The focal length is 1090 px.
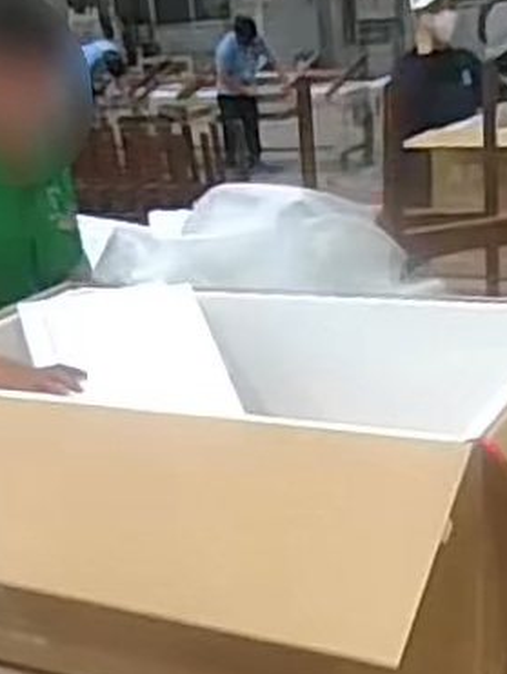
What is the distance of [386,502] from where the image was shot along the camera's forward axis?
43.78 inches

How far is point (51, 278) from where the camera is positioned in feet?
7.140

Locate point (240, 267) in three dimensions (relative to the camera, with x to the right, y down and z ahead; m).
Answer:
(-0.025, -0.130, 2.144)

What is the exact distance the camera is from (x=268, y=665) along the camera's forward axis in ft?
4.898

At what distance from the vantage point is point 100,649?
1.566 metres

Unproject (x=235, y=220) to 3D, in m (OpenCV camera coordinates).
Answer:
(-0.035, -0.221, 2.168)

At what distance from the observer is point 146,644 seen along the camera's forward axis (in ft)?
5.114

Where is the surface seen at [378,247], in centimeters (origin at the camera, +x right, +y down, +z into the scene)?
(24.6, -17.0, 217.7)

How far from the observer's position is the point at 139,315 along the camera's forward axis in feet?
6.352

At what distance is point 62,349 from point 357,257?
2.070ft

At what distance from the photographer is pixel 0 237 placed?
207.6cm

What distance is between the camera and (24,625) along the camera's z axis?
5.144 feet

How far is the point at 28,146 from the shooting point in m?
2.063
